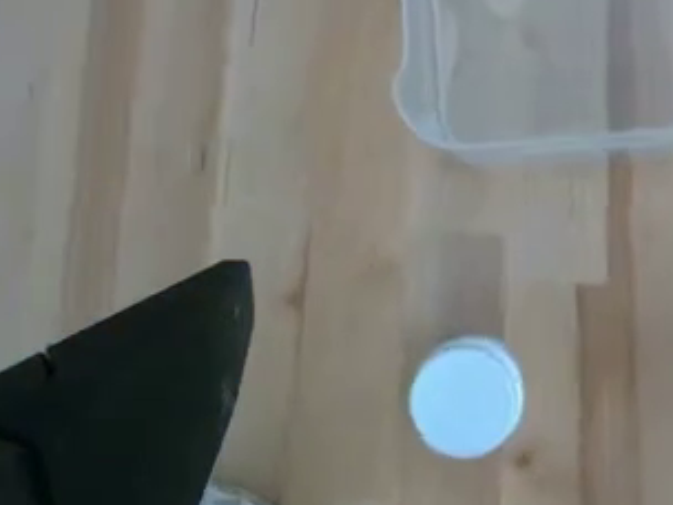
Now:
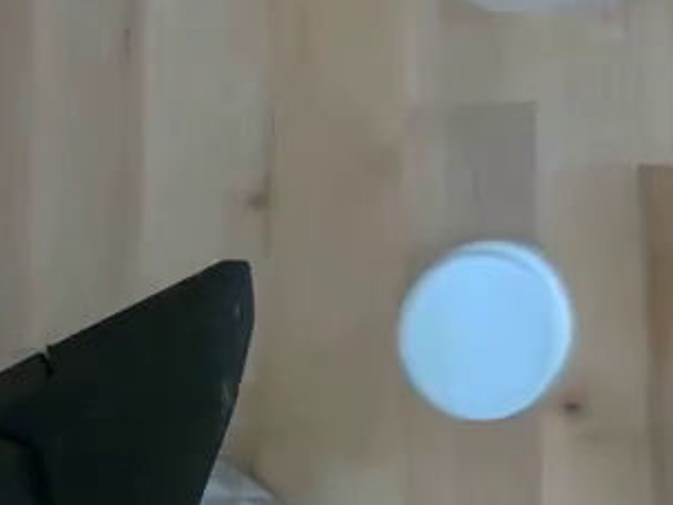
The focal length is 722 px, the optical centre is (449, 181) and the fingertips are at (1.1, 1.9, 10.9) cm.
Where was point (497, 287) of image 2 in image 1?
[474, 371]
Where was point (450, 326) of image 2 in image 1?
[444, 396]
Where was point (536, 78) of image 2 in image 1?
[505, 219]
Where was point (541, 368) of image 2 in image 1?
[502, 426]
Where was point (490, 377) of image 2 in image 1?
[470, 430]
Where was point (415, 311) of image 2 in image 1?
[415, 388]
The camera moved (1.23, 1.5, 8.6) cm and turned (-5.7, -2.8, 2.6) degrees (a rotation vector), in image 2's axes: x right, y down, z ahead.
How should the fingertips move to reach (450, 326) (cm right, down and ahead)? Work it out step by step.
Same point in image 1: (444, 396)
Lens distortion: small
Without the rotation = (444, 396) rotated by (5.7, 2.8, -2.6) degrees = (487, 319)
Parallax in x = 487 − 450 = 37 px
Pixels from centre = 487 − 449 = 38 px
Depth = (focal length × move right − pixels from centre × move ahead) ÷ parallax = (722 × 1.23 − 38 × 8.6) ÷ 37 = (888.06 − 326.8) ÷ 37 = 561.26 ÷ 37 = 15.2 cm
Right of the camera = (x − centre x) × depth ÷ focal length = (450 − 449) × 15.2 ÷ 722 = 0.0 cm
Down from the camera = (y − centre y) × depth ÷ focal length = (326 − 181) × 15.2 ÷ 722 = 3.1 cm
From the fingertips = (right, down, depth) − fingertips = (0.0, 3.1, 15.2) − (1.1, 1.9, 10.9) = (-1.1, 1.2, 4.3) cm
Would the fingertips close on that exact spot? no
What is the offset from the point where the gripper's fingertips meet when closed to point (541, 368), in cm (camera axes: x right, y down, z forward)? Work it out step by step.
Same point in image 1: (502, 426)
Lens distortion: small
Without the rotation = (502, 426) rotated by (5.7, 2.8, -2.6) degrees = (545, 346)
Parallax in y = 346 − 368 = -22 px
Pixels from centre = 346 − 181 = 165 px
Depth = (focal length × move down − pixels from centre × move ahead) ÷ parallax = (722 × 1.5 − 165 × 8.6) ÷ (-22) = (1083 − 1419) ÷ (-22) = -336 ÷ (-22) = 15.3 cm
Right of the camera = (x − centre x) × depth ÷ focal length = (541 − 449) × 15.3 ÷ 722 = 1.9 cm
Down from the camera = (y − centre y) × depth ÷ focal length = (368 − 181) × 15.3 ÷ 722 = 4.0 cm
From the fingertips = (right, down, depth) − fingertips = (1.9, 4.0, 15.3) − (1.1, 1.9, 10.9) = (0.8, 2.1, 4.4) cm
Would the fingertips close on that exact spot? no
